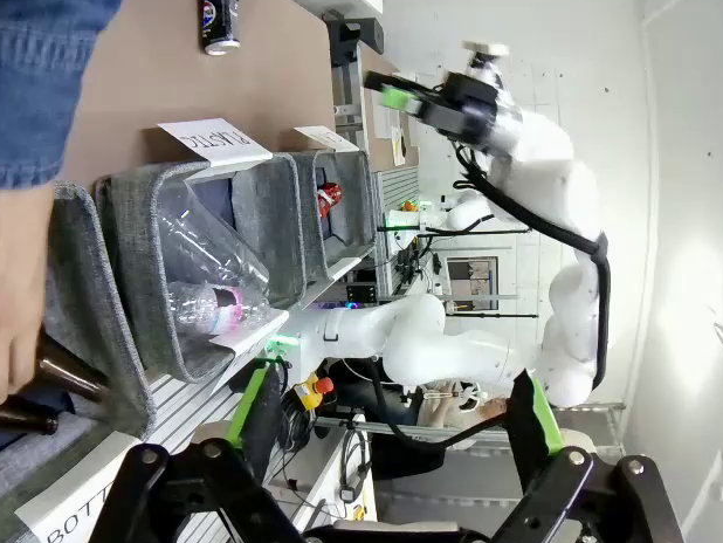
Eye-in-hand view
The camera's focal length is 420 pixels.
depth reading for point (412, 324) ... 2.8 ft
larger camera distance point (603, 434) or point (467, 494) ... point (603, 434)
distance from point (603, 434) to point (101, 354) ... 13.1 ft
foreground pick, point (295, 413) vs point (578, 50) ... point (295, 413)
